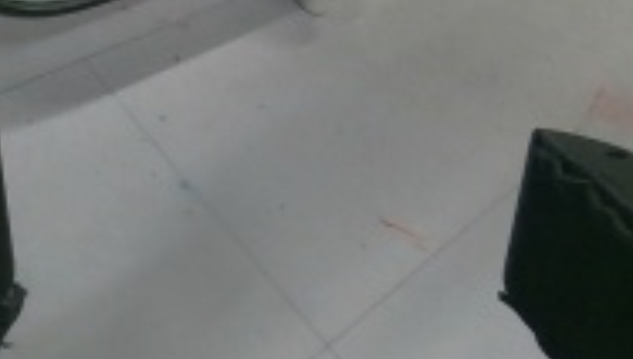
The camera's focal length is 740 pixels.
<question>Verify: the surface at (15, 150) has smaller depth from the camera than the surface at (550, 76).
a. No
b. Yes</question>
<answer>b</answer>
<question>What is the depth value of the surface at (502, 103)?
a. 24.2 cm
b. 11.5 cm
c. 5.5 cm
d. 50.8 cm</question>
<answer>a</answer>
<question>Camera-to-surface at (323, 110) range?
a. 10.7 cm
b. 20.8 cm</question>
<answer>b</answer>
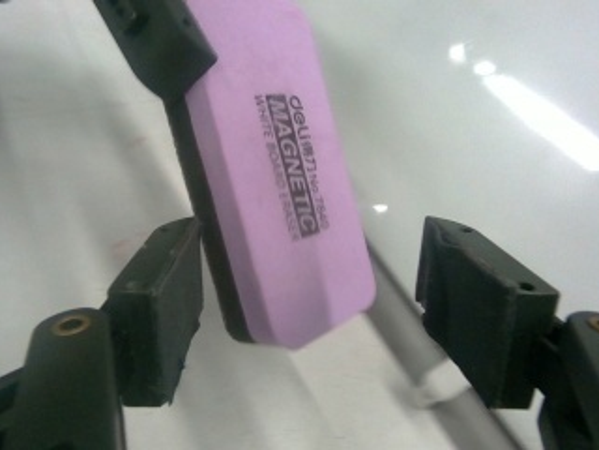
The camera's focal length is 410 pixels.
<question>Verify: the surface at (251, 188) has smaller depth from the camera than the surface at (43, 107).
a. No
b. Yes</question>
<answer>b</answer>
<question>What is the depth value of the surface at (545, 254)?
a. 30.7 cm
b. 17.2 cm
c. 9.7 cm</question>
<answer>b</answer>
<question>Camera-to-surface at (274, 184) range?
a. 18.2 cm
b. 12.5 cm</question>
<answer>b</answer>
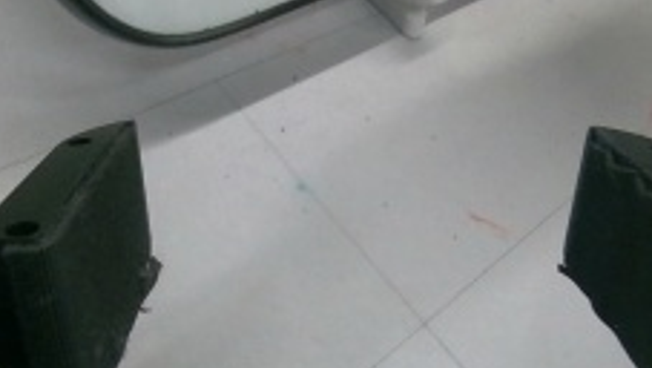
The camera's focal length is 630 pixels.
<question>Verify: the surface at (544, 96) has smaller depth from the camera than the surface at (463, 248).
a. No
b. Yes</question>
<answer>a</answer>
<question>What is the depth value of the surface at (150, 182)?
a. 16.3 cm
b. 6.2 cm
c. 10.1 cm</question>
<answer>a</answer>
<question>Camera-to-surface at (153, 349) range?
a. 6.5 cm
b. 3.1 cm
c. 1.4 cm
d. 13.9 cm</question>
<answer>d</answer>
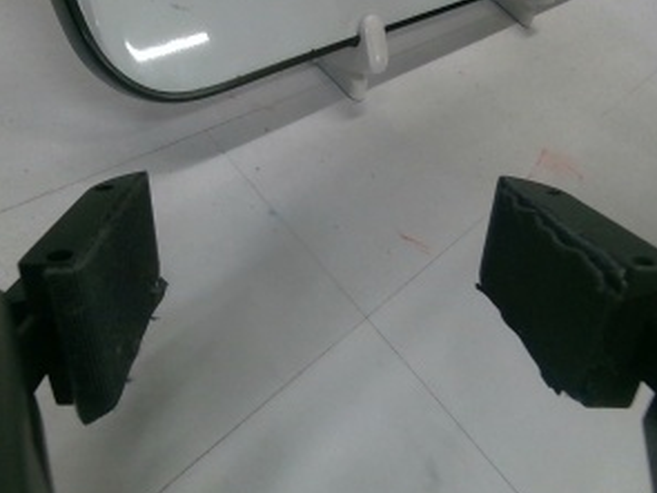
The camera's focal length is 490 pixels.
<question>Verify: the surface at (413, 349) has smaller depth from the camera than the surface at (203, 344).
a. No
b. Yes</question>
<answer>a</answer>
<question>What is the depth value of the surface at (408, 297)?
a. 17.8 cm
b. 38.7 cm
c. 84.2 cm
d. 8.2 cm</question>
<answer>a</answer>
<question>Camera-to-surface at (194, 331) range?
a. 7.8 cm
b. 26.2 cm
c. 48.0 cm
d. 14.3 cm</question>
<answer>d</answer>
